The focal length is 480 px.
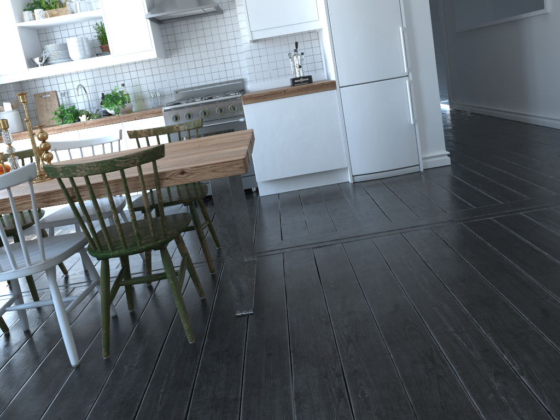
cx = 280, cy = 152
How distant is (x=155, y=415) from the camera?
1568 mm

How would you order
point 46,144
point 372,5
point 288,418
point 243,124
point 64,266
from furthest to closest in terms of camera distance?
point 243,124, point 372,5, point 64,266, point 46,144, point 288,418

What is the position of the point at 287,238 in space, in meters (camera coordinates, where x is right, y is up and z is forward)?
(0.05, -0.54, 3.00)

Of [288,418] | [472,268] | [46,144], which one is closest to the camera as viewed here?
[288,418]

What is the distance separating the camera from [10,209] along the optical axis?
1883mm

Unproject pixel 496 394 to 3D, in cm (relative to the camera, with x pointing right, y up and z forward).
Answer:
(63, -70, 141)

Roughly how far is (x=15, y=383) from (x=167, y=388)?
671 millimetres

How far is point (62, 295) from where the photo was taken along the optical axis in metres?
2.70

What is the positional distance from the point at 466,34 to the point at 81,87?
504 centimetres

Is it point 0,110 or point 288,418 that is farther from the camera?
point 0,110

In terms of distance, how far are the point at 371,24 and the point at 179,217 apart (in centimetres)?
242

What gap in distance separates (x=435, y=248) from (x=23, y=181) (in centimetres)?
194

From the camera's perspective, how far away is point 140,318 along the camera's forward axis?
7.49ft

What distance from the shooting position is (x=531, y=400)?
1.36 meters

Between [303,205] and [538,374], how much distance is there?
90.1 inches

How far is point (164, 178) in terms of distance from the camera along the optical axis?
188cm

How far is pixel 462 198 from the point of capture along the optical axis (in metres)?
3.20

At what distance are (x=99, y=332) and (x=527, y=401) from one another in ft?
5.71

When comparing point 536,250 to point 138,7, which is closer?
point 536,250

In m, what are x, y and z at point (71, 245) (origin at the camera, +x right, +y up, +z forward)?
(-0.89, -0.40, 2.07)

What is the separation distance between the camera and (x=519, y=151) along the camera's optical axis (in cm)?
419

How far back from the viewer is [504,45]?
567 centimetres

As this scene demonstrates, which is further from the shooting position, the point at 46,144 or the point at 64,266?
the point at 64,266
